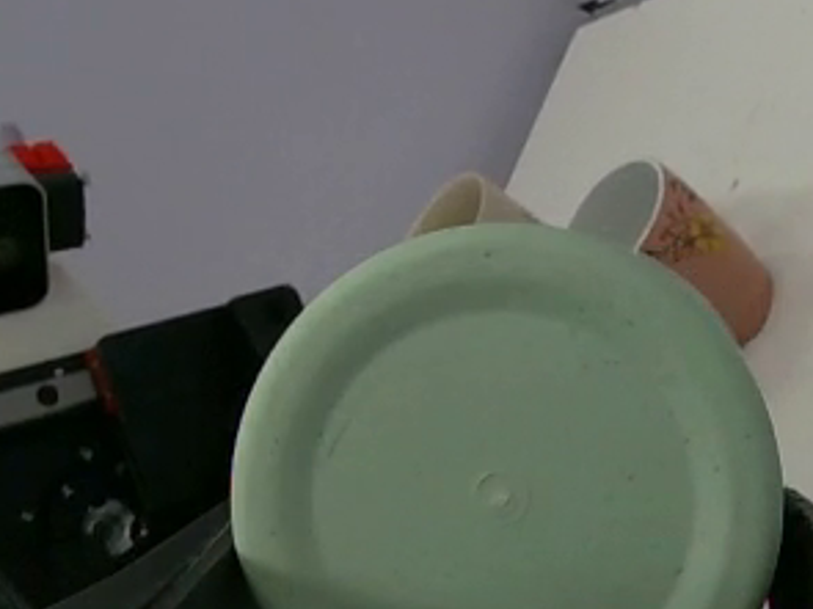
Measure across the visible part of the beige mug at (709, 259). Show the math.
Physical size ≈ 11.4 cm
Opposite edges: (599, 183), (771, 302)
Apparent size = √((771 − 599)² + (302 − 183)²) = 209 px
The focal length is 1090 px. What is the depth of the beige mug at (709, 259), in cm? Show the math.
Distance from the camera = focal length × physical size ÷ apparent size = 1090 × 11.4 ÷ 209 = 59.5 cm
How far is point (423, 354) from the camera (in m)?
0.117
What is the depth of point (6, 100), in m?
0.776
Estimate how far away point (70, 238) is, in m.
0.309
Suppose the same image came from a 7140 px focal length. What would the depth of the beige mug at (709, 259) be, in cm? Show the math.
Distance from the camera = focal length × physical size ÷ apparent size = 7140 × 11.4 ÷ 209 = 389.5 cm
